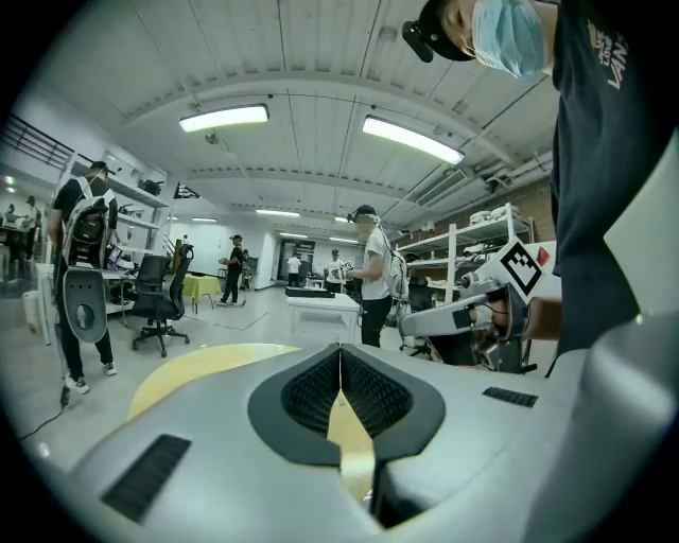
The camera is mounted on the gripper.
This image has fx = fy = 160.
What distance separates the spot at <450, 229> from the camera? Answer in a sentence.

The distance between the lens and the spot at <450, 229> is 2.370 m.

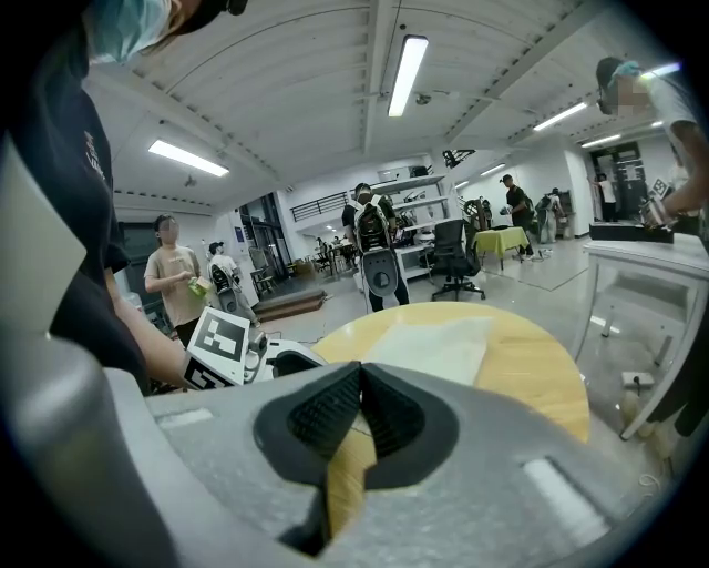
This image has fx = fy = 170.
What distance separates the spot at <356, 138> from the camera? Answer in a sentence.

The distance between the lens and the spot at <356, 138> is 2.671 m.

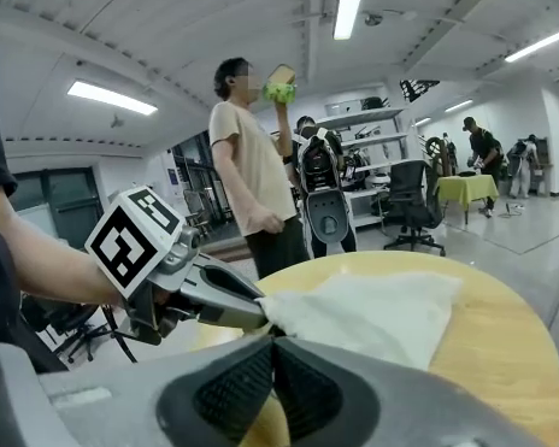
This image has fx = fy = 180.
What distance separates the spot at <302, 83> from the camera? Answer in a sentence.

The distance between the lens and the spot at <302, 83> is 3.092 m.

